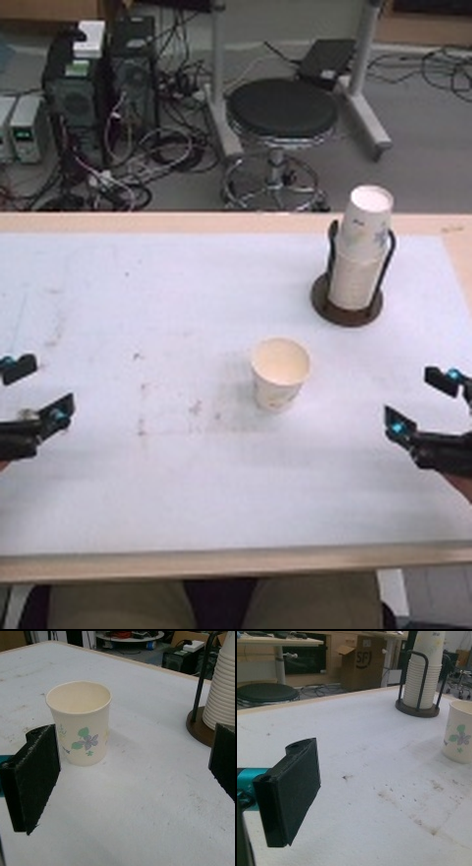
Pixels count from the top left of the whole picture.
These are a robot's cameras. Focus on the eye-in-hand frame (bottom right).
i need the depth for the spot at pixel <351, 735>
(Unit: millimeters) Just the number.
365

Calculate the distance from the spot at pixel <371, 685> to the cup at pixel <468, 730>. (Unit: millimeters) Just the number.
2688

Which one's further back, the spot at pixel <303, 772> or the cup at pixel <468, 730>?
cup at pixel <468, 730>

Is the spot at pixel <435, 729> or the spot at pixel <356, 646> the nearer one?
spot at pixel <435, 729>

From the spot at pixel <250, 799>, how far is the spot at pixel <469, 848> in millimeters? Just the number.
194

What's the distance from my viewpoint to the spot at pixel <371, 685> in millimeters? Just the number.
2841

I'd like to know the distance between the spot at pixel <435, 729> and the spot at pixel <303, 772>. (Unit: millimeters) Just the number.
376

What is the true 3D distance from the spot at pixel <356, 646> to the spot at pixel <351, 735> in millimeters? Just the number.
2453

